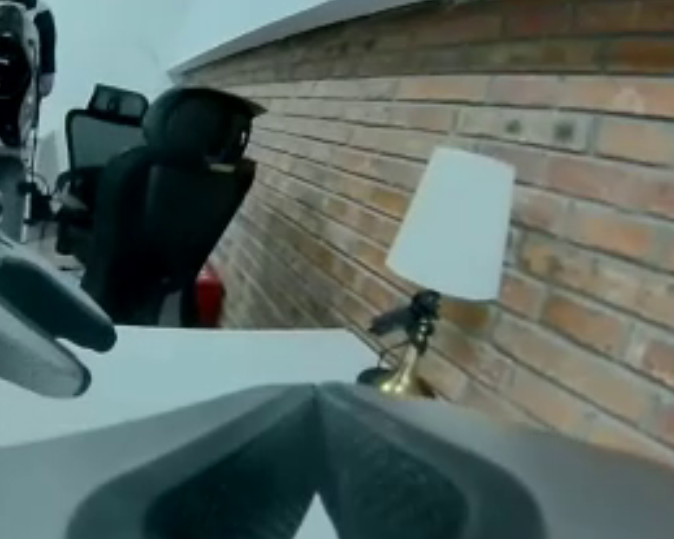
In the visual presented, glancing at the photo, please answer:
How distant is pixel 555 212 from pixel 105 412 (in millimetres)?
619

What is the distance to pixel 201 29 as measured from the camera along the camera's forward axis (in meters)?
1.790

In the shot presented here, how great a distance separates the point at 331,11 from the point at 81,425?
95.0 centimetres

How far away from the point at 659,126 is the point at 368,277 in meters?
0.567

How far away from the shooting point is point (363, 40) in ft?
2.851

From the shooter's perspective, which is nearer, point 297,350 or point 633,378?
point 633,378

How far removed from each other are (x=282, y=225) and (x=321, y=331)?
44.4 cm

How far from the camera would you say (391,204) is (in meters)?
0.766

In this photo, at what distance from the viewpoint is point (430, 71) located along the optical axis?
27.14 inches

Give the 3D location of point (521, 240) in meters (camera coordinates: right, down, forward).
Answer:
(0.267, -0.035, 0.545)

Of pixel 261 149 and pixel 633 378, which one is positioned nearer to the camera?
pixel 633 378

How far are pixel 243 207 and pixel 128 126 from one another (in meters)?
1.018

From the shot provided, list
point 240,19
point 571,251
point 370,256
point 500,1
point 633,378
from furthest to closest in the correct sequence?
point 240,19
point 370,256
point 500,1
point 571,251
point 633,378

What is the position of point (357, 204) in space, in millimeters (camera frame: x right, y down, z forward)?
(47, -142, 855)

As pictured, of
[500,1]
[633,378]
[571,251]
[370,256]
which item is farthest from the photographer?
[370,256]

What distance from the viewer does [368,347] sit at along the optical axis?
0.771m

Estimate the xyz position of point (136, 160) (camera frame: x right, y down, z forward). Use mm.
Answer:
(-389, -201, 683)

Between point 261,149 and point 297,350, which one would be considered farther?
point 261,149

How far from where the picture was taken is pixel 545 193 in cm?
51.5

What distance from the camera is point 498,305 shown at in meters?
0.573

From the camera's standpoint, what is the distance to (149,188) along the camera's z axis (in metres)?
0.744

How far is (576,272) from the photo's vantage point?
1.577 feet

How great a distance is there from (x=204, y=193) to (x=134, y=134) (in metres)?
1.351
